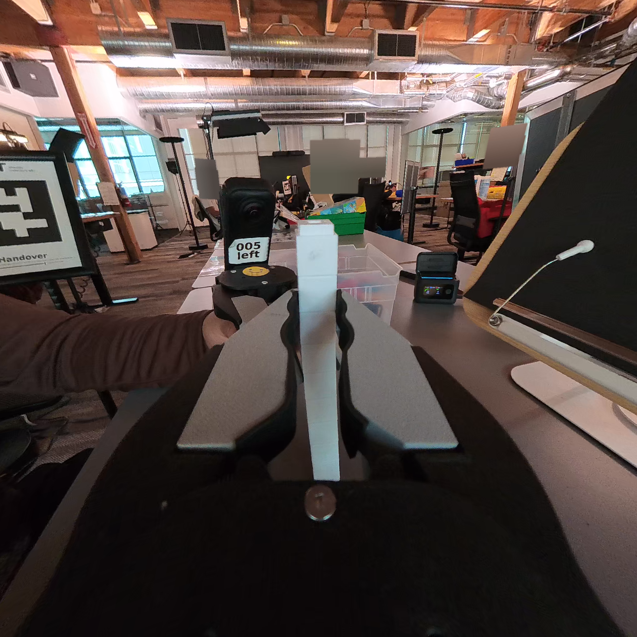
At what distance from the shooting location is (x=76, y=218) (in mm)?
651

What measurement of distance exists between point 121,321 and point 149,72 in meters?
6.574

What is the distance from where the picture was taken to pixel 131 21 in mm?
3455

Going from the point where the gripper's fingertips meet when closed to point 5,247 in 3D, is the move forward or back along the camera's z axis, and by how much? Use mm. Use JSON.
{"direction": "forward", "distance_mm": 442}

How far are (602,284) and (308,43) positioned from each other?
505.7 centimetres

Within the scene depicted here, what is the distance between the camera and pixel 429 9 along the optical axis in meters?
3.696

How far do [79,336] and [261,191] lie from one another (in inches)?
12.01

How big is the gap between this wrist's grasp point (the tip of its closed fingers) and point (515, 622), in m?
0.132

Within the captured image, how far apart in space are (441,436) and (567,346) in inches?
8.69

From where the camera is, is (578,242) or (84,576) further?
(578,242)

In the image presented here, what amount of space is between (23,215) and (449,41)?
6248 millimetres

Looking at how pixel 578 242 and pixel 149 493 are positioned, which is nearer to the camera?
pixel 149 493

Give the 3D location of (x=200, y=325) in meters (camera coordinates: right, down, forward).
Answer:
(-0.143, 0.009, 0.326)

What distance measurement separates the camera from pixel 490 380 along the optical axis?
0.318 metres

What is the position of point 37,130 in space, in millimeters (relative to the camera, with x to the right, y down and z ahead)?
(-4519, -3026, 4295)

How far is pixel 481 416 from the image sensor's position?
0.231ft

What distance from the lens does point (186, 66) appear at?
3.599 meters

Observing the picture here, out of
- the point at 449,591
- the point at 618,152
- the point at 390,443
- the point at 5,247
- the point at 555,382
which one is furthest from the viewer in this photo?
the point at 5,247

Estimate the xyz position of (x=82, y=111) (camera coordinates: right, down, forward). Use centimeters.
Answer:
(-335.6, -293.6, 379.9)

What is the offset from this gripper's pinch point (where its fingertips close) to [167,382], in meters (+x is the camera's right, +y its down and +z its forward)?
(-0.188, 0.094, 0.180)

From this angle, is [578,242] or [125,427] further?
[125,427]

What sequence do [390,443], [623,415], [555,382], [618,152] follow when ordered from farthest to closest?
[555,382], [623,415], [618,152], [390,443]

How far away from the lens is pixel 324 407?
0.162 m

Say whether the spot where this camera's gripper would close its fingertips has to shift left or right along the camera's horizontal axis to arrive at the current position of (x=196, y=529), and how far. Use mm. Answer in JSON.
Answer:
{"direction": "left", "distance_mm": 21}

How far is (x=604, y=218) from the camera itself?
0.731ft

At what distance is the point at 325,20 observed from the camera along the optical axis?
3.721 meters

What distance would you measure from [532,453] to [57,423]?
187.3 cm
